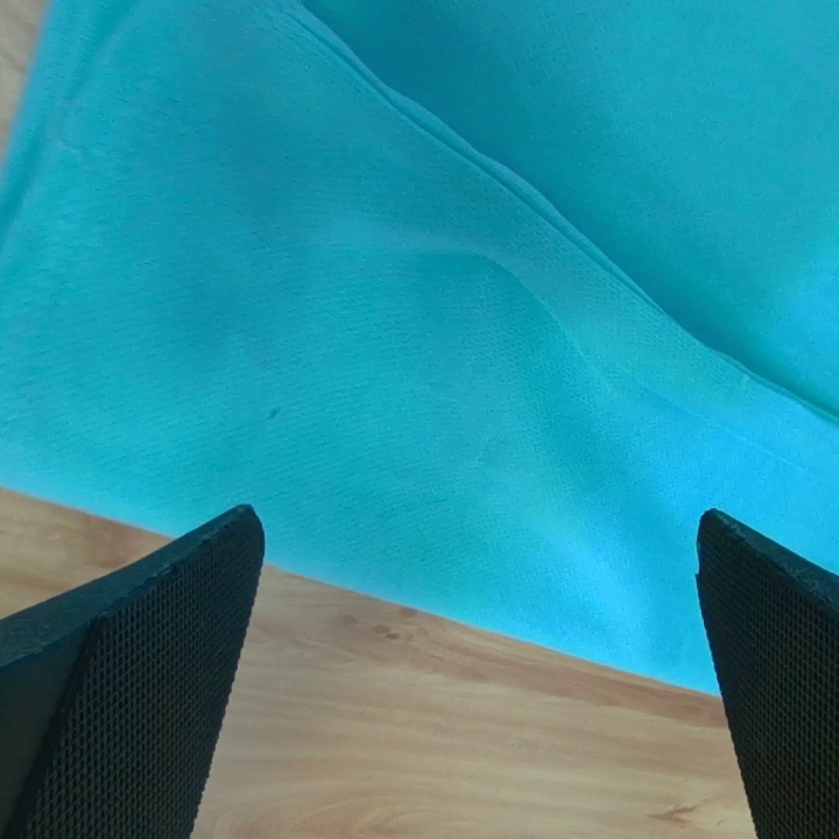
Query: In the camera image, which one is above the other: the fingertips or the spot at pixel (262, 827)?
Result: the fingertips
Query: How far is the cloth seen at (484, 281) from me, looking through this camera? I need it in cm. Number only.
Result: 19.1
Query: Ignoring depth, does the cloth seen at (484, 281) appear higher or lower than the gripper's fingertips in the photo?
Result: higher
